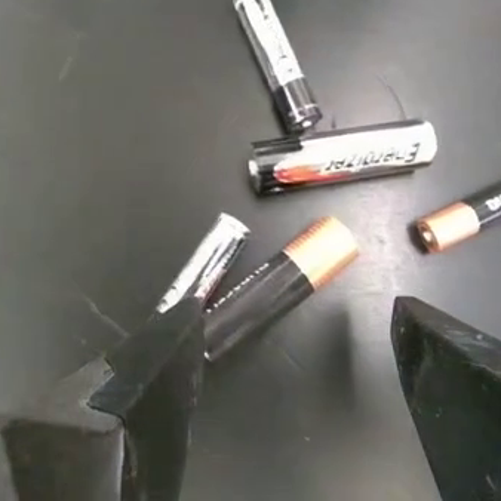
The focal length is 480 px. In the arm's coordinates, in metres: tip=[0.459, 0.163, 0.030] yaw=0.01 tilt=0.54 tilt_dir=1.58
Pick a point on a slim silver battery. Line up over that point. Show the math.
Slim silver battery: at (202, 261)
Spot straight below the gripper: (287, 319)
Offset right in the picture: about -0.023 m
Offset up in the picture: about 0.015 m
Picture right, in the arm's axes = (cos(yaw), sin(yaw)) = (cos(0.01), sin(0.01)) = (1.000, 0.010)
Picture up, in the arm's axes = (-sin(yaw), cos(yaw)) = (-0.010, 1.000)
Move = offset right * picture right + offset up * picture up = -0.023 * (1.000, 0.010) + 0.015 * (-0.010, 1.000) = (-0.023, 0.015) m
New position = tip + move = (0.459, 0.163) + (-0.023, 0.015) = (0.436, 0.178) m
Length of the move = sqrt((-0.023)^2 + 0.015^2) = 0.027 m
Lined up to begin with (within 0.02 m)? 0.027 >= 0.02, so no
